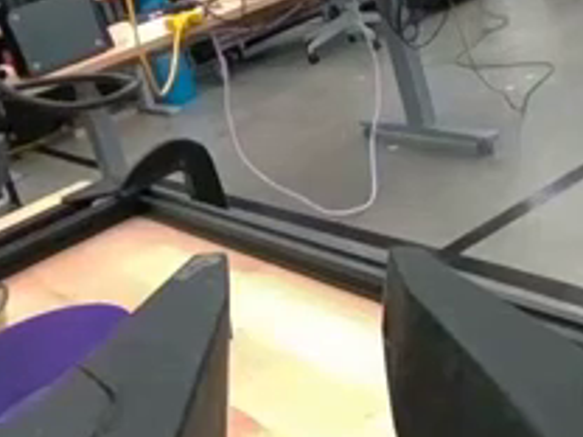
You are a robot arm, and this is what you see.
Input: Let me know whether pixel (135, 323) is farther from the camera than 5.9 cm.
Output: Yes
